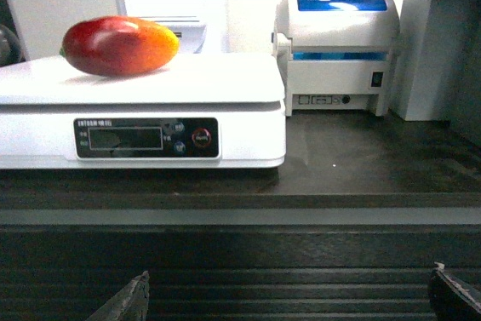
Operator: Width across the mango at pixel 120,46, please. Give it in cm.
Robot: 6.0cm
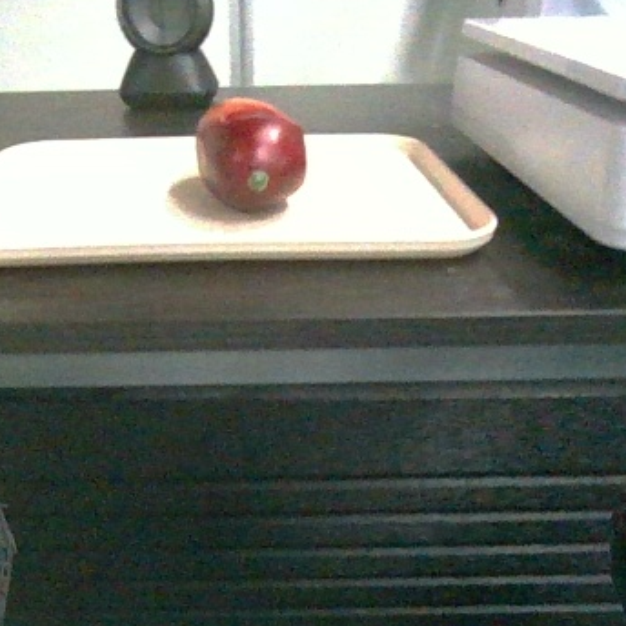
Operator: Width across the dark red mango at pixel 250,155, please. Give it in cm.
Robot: 6.3cm
